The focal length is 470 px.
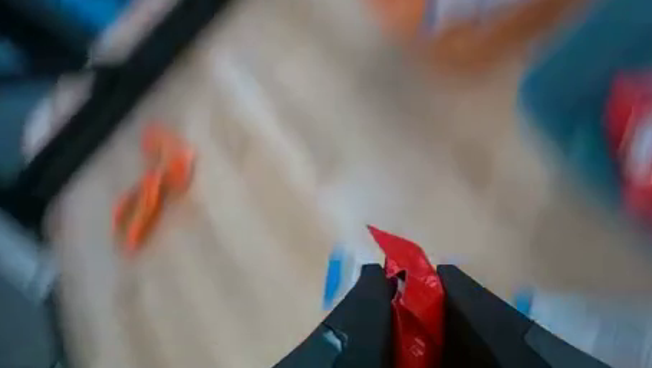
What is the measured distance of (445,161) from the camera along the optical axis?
0.32 meters

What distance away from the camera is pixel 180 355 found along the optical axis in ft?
1.26

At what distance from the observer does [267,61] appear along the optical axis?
472mm

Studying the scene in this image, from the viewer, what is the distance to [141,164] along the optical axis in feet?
1.71

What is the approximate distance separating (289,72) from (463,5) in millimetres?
174

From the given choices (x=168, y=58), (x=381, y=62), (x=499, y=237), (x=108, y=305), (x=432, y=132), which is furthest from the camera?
(x=168, y=58)

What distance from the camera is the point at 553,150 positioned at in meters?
0.28

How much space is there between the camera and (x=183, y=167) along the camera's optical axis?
0.47 metres

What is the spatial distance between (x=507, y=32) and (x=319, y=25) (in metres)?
0.19

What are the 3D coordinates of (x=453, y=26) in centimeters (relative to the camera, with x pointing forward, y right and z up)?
(35.1, 9.7, 11.9)

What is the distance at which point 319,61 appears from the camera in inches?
17.00

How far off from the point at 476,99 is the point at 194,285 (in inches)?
10.87

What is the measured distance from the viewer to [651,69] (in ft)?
0.85

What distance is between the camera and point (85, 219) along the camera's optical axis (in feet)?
1.76

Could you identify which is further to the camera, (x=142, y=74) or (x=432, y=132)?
(x=142, y=74)

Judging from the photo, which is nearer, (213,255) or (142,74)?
(213,255)

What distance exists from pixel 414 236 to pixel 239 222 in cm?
16.4

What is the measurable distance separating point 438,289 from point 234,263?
0.32 m

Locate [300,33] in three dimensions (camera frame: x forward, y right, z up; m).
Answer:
(0.460, -0.023, 0.143)

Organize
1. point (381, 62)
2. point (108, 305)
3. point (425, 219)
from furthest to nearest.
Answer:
point (108, 305)
point (381, 62)
point (425, 219)

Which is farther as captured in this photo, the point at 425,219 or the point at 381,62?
the point at 381,62

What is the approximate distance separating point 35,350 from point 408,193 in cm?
42.3

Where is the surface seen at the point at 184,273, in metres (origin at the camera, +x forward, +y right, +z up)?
(0.420, -0.123, -0.079)
